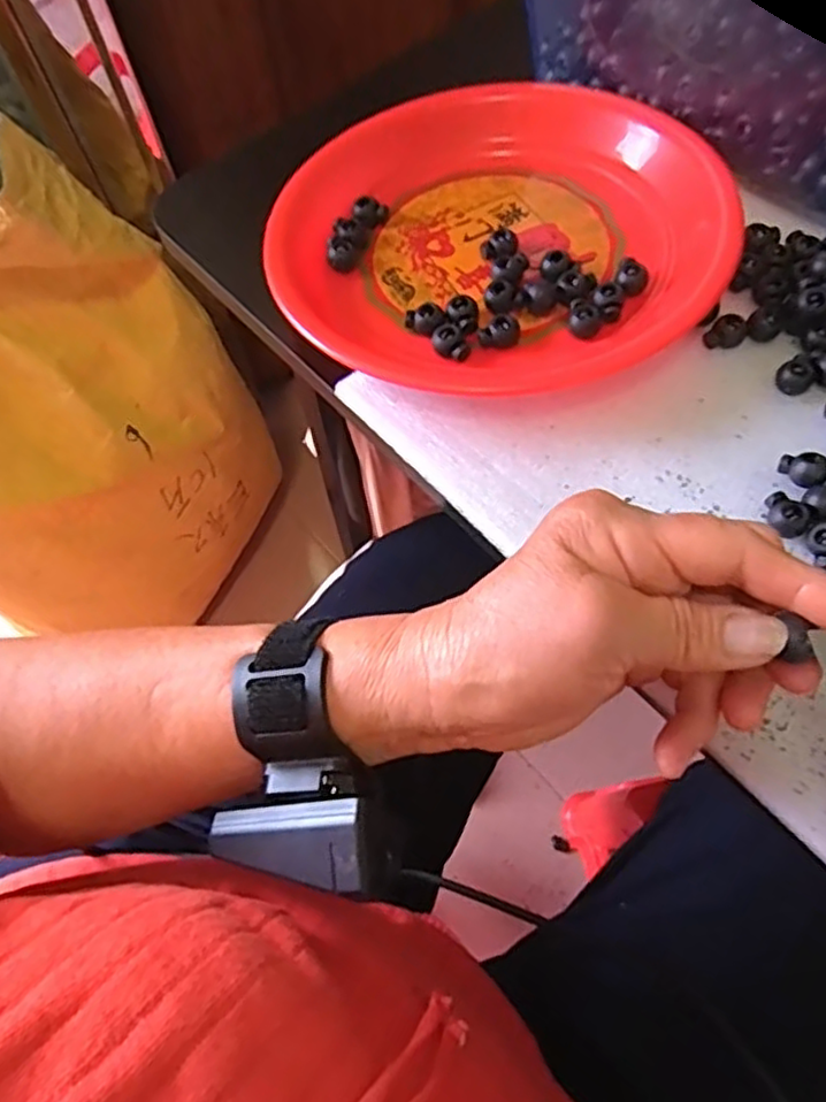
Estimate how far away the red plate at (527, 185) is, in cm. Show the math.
Edge pixels: (262, 239), (744, 239)
Physical size: about 24.8 cm
Size in the image = 744 - 262 = 482 px
Focal length: about 730 px
Distance from the camera = focal length * physical size / size in the image = 730 * 24.8 / 482 = 37.6 cm
